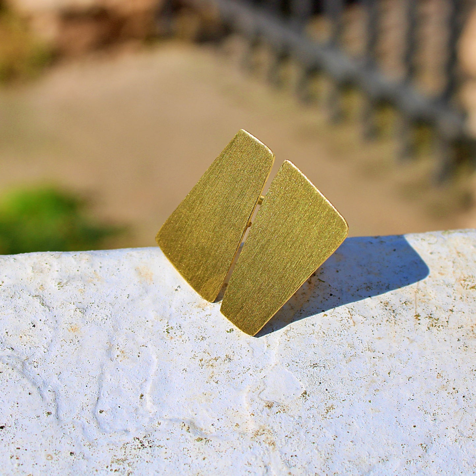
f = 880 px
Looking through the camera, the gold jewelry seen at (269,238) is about 15.2 cm away.
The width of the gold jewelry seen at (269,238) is 2.9 cm.
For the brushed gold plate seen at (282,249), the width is 1.3 cm.
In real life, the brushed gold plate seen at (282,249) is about 2.7 cm long.
